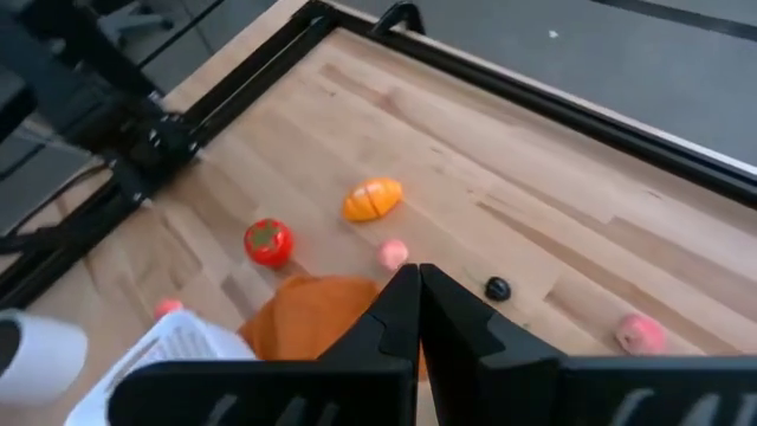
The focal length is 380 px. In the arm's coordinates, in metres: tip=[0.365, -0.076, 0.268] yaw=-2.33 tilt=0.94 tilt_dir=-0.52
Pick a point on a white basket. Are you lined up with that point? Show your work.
White basket: at (182, 337)
Spot straight below the gripper: (493, 390)
Gap right in the image ≈ -0.279 m
Gap up in the image ≈ 0.044 m
Image right, in the arm's axes = (cos(yaw), sin(yaw)) = (cos(-2.33), sin(-2.33)) = (-0.688, -0.725)
Image up, in the arm's axes = (-sin(yaw), cos(yaw)) = (0.725, -0.688)
Move = gap right × image right + gap up × image up = -0.279 × (-0.688, -0.725) + 0.044 × (0.725, -0.688) = (0.224, 0.172) m
New position = tip + move = (0.365, -0.076) + (0.224, 0.172) = (0.589, 0.096) m
Length of the move = √(0.224² + 0.172²) = 0.282 m
Lined up (within 0.02 m)? 0.282 ≥ 0.02, so no
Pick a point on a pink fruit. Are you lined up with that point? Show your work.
Pink fruit: at (640, 333)
Spot straight below the gripper: (493, 390)
Gap right in the image ≈ 0.128 m
Gap up in the image ≈ 0.040 m
Image right, in the arm's axes = (cos(yaw), sin(yaw)) = (cos(-2.33), sin(-2.33)) = (-0.688, -0.725)
Image up, in the arm's axes = (-sin(yaw), cos(yaw)) = (0.725, -0.688)
Move = gap right × image right + gap up × image up = 0.128 × (-0.688, -0.725) + 0.040 × (0.725, -0.688) = (-0.059, -0.120) m
New position = tip + move = (0.365, -0.076) + (-0.059, -0.120) = (0.306, -0.196) m
Length of the move = √((-0.059)² + (-0.120)²) = 0.134 m
Lined up (within 0.02 m)? 0.134 ≥ 0.02, so no
